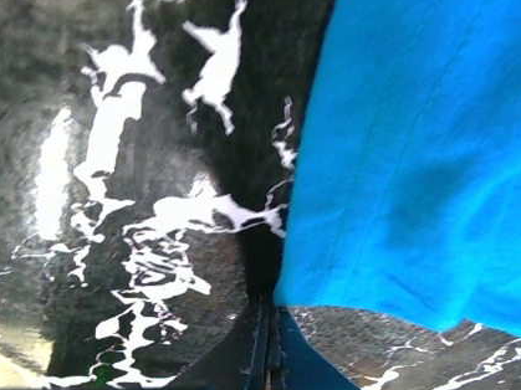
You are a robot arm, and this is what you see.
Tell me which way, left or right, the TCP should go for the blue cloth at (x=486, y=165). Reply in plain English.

right

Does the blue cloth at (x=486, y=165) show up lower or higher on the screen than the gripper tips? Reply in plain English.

In the camera image, the blue cloth at (x=486, y=165) appears higher than the gripper tips.

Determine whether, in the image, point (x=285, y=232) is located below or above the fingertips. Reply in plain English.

Point (x=285, y=232) appears above the fingertips in the image.

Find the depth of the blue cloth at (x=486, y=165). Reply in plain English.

I'd estimate 0.087 m.

